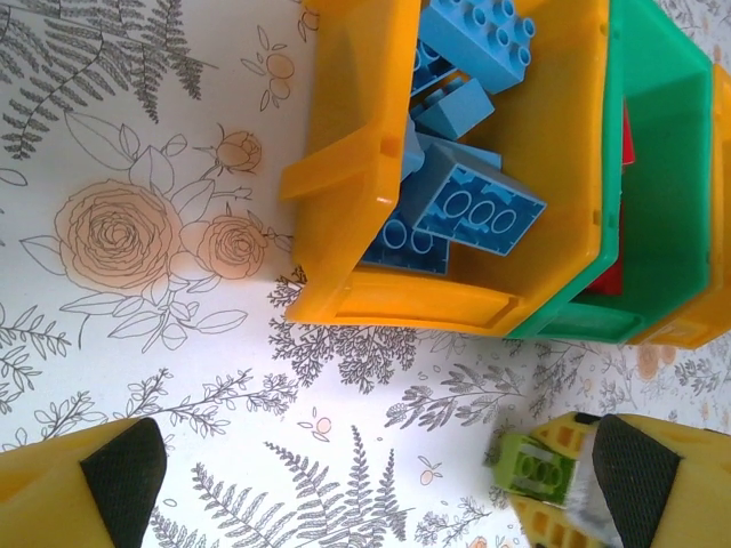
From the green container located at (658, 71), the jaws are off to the left as seen in the photo.
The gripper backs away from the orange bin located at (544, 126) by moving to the left.
